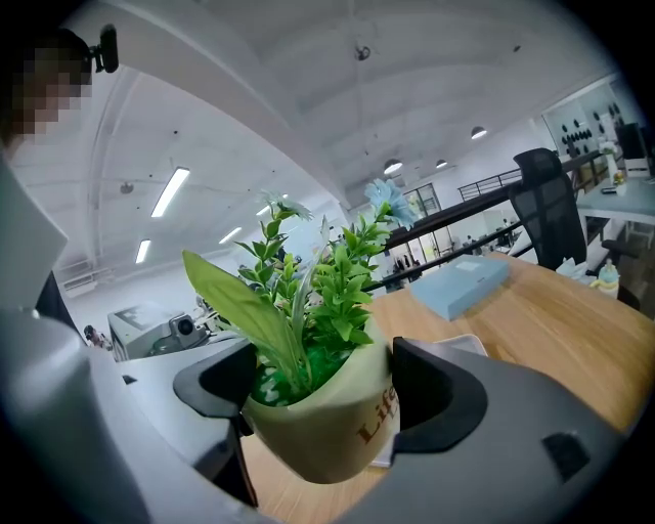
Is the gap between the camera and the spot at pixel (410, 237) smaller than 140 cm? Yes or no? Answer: yes
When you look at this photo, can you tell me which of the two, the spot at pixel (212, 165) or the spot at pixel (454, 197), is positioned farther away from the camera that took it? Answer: spot at pixel (454, 197)
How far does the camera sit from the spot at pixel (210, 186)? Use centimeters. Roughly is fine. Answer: 313
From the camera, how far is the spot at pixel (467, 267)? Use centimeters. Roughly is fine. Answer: 46
